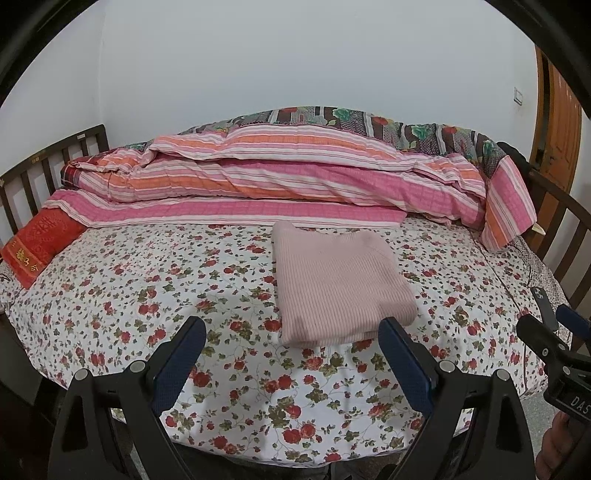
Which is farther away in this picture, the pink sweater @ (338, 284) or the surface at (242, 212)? The surface at (242, 212).
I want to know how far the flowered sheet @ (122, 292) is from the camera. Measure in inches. Roughly 13.5 inches.
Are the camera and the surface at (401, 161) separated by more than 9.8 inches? Yes.
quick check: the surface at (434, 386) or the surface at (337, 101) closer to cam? The surface at (434, 386).
